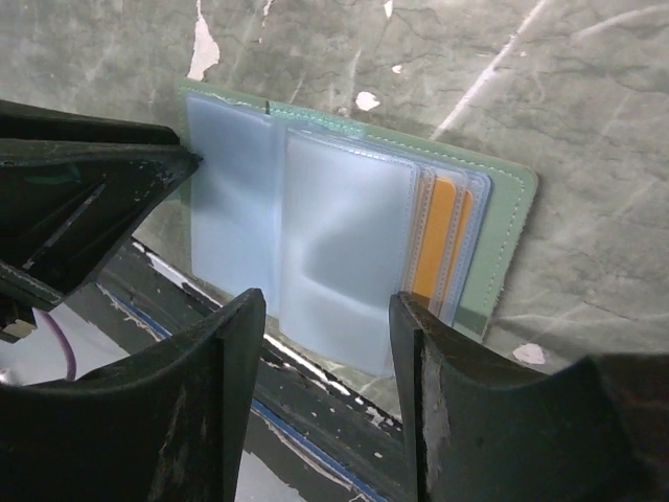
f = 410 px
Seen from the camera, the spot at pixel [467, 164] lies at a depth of 13.1cm.
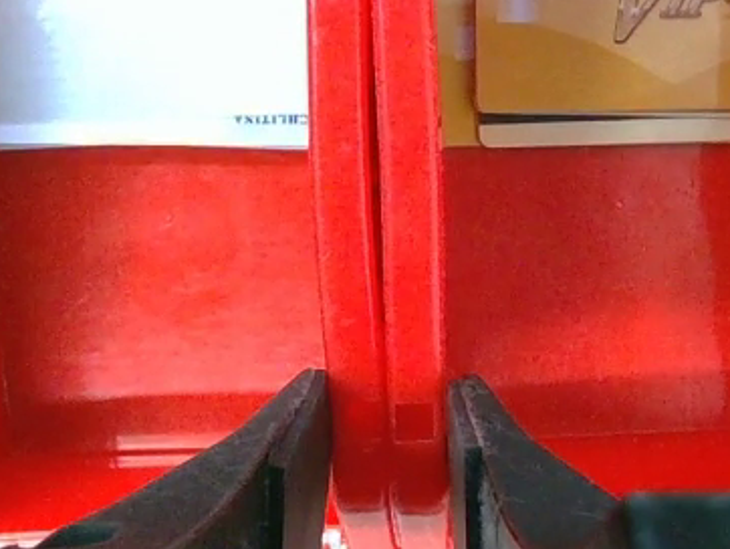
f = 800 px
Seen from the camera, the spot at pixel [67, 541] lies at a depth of 7.5cm.
